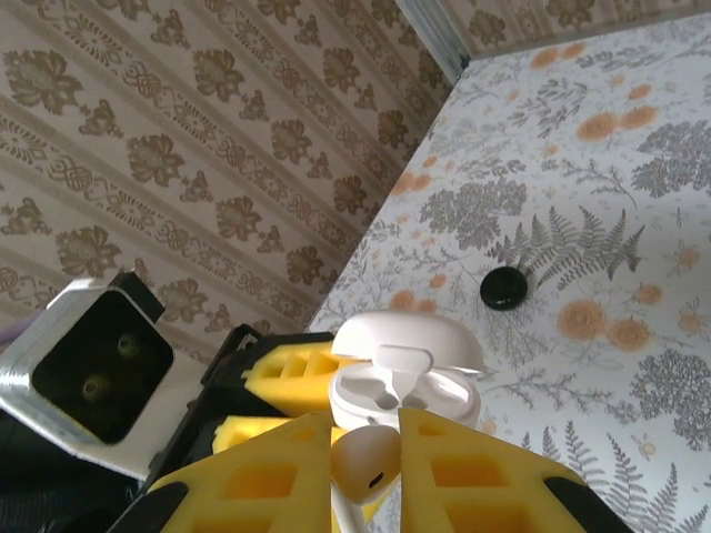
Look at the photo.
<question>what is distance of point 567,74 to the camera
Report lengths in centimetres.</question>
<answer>57</answer>
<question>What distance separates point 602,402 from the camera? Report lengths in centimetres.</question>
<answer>35</answer>
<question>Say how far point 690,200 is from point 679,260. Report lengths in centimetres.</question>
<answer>6</answer>
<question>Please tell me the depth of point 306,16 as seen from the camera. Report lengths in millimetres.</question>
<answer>628</answer>
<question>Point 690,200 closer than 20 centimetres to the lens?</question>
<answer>no</answer>
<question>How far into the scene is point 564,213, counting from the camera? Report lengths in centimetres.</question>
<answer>46</answer>
